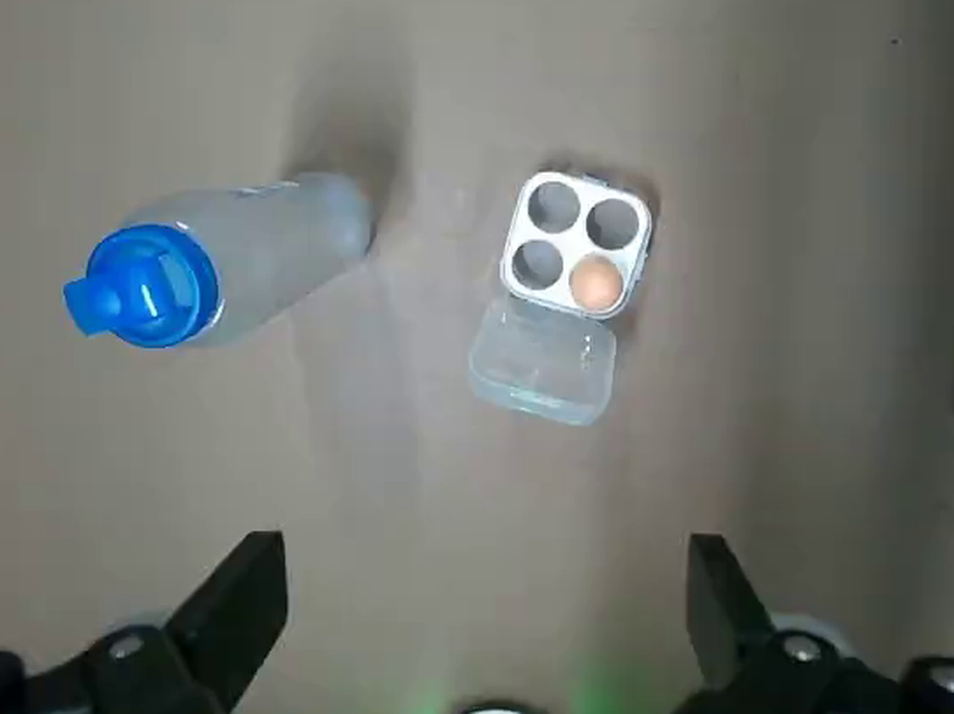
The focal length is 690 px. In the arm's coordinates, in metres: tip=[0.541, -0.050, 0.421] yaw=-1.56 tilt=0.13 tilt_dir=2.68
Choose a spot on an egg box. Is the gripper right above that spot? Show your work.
Egg box: at (543, 352)
Where the gripper would land: (555, 264)
Offset right in the image ≈ -0.008 m
Offset up in the image ≈ -0.060 m
Image right, in the arm's axes = (cos(yaw), sin(yaw)) = (cos(-1.56), sin(-1.56)) = (0.011, -1.000)
Image up, in the arm's axes = (-sin(yaw), cos(yaw)) = (1.000, 0.011)
Move = offset right × image right + offset up × image up = -0.008 × (0.011, -1.000) + (-0.060) × (1.000, 0.011) = (-0.060, 0.007) m
Goal = tip + move = (0.541, -0.050) + (-0.060, 0.007) = (0.481, -0.043) m
Length of the move = √((-0.060)² + 0.007²) = 0.060 m
Lined up (within 0.02 m)? 0.060 ≥ 0.02, so no
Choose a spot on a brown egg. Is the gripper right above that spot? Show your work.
Brown egg: at (597, 282)
Where the gripper would land: (555, 264)
Offset right in the image ≈ 0.032 m
Offset up in the image ≈ -0.007 m
Image right, in the arm's axes = (cos(yaw), sin(yaw)) = (cos(-1.56), sin(-1.56)) = (0.011, -1.000)
Image up, in the arm's axes = (-sin(yaw), cos(yaw)) = (1.000, 0.011)
Move = offset right × image right + offset up × image up = 0.032 × (0.011, -1.000) + (-0.007) × (1.000, 0.011) = (-0.007, -0.032) m
Goal = tip + move = (0.541, -0.050) + (-0.007, -0.032) = (0.534, -0.082) m
Length of the move = √((-0.007)² + (-0.032)²) = 0.033 m
Lined up (within 0.02 m)? 0.033 ≥ 0.02, so no
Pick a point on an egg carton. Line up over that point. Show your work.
Egg carton: at (569, 217)
Where the gripper would land: (555, 264)
Offset right in the image ≈ 0.010 m
Offset up in the image ≈ 0.038 m
Image right, in the arm's axes = (cos(yaw), sin(yaw)) = (cos(-1.56), sin(-1.56)) = (0.011, -1.000)
Image up, in the arm's axes = (-sin(yaw), cos(yaw)) = (1.000, 0.011)
Move = offset right × image right + offset up × image up = 0.010 × (0.011, -1.000) + 0.038 × (1.000, 0.011) = (0.038, -0.010) m
Goal = tip + move = (0.541, -0.050) + (0.038, -0.010) = (0.579, -0.060) m
Length of the move = √(0.038² + (-0.010)²) = 0.039 m
Lined up before the move (within 0.02 m)? 0.039 ≥ 0.02, so no
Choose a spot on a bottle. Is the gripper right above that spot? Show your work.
Bottle: at (201, 264)
Where the gripper would land: (555, 264)
Offset right in the image ≈ -0.172 m
Offset up in the image ≈ 0.033 m
Image right, in the arm's axes = (cos(yaw), sin(yaw)) = (cos(-1.56), sin(-1.56)) = (0.011, -1.000)
Image up, in the arm's axes = (-sin(yaw), cos(yaw)) = (1.000, 0.011)
Move = offset right × image right + offset up × image up = -0.172 × (0.011, -1.000) + 0.033 × (1.000, 0.011) = (0.031, 0.172) m
Goal = tip + move = (0.541, -0.050) + (0.031, 0.172) = (0.572, 0.122) m
Length of the move = √(0.031² + 0.172²) = 0.175 m
Lined up (within 0.02 m)? 0.175 ≥ 0.02, so no
